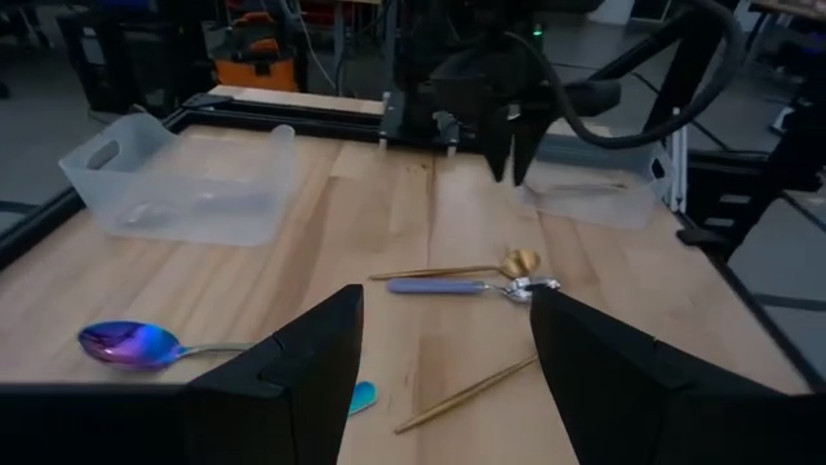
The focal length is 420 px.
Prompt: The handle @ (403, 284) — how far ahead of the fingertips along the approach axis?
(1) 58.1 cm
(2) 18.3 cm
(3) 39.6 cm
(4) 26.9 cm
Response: 4

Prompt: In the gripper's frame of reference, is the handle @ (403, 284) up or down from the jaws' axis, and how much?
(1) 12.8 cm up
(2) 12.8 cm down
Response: 2

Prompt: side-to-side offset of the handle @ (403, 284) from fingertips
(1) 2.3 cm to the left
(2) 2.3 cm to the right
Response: 1

